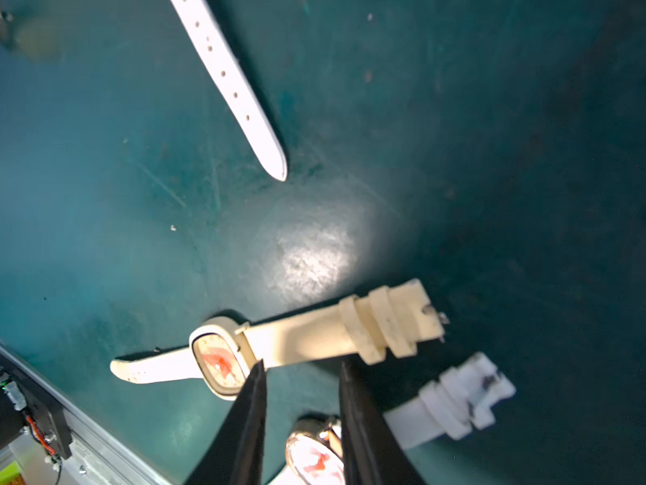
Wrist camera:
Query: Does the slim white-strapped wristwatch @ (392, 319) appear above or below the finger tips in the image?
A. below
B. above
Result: B
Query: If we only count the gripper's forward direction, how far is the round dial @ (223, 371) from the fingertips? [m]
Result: 0.018 meters
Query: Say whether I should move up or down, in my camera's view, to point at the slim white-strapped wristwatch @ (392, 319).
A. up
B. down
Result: A
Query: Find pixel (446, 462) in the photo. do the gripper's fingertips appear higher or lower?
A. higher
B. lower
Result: A
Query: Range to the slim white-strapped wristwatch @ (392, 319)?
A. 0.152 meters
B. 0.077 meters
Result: B
